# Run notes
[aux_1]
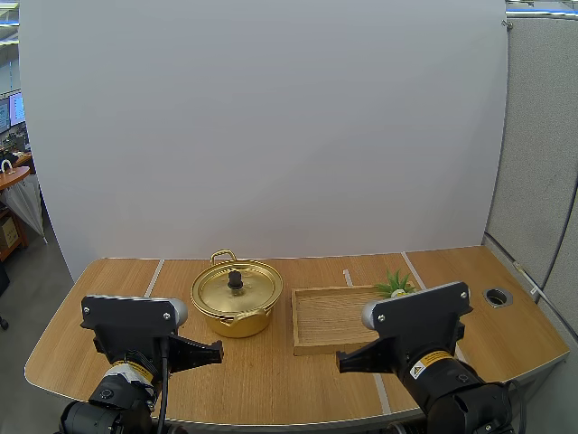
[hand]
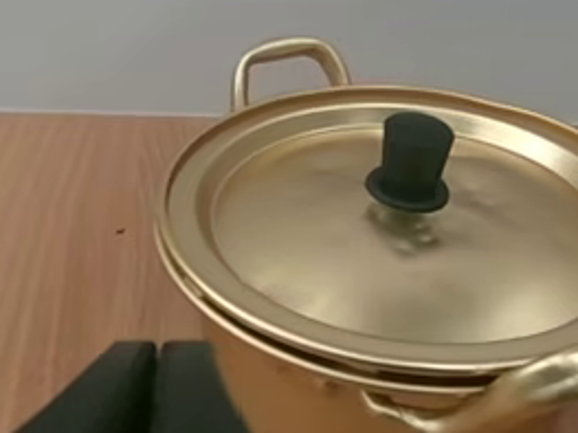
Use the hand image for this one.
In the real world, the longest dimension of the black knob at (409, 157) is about 3 cm.
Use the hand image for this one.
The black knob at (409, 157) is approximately 2 cm in width.
